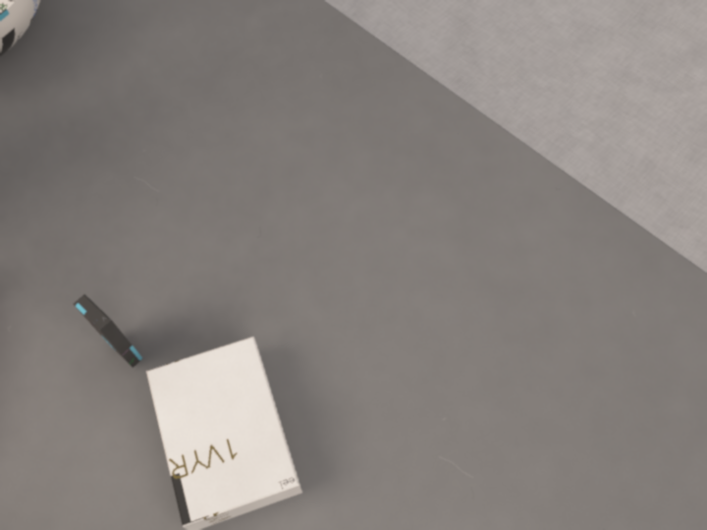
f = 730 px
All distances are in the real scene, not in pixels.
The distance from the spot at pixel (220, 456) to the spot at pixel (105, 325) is 8 cm.
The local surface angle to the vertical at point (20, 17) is 16 deg.
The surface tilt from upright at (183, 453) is 90 deg.
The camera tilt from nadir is 26 deg.
